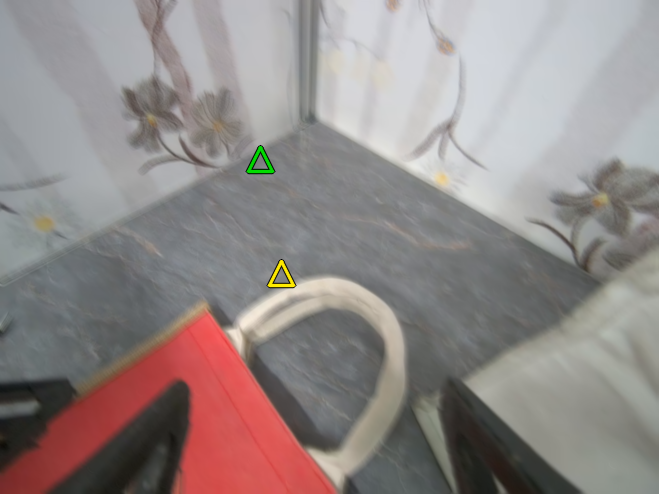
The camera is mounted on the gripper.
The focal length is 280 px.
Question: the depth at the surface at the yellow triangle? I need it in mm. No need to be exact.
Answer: 345 mm

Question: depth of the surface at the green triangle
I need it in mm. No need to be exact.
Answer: 488 mm

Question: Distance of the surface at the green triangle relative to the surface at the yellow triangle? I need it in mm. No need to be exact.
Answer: 236 mm

